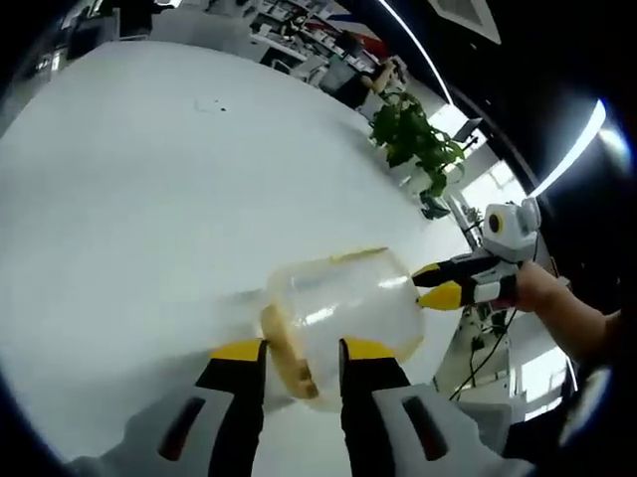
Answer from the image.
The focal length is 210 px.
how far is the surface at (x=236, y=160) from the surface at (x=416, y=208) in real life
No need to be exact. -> The direct distance between the surface at (x=416, y=208) and the surface at (x=236, y=160) works out to 25 inches.
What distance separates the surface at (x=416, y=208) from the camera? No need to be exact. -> The range from the camera to the surface at (x=416, y=208) is 27 inches.
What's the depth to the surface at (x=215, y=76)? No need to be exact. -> From where the picture was taken, the surface at (x=215, y=76) is about 15 inches away.
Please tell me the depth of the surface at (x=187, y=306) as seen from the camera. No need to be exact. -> The camera's distance to the surface at (x=187, y=306) comes out to 6 inches.
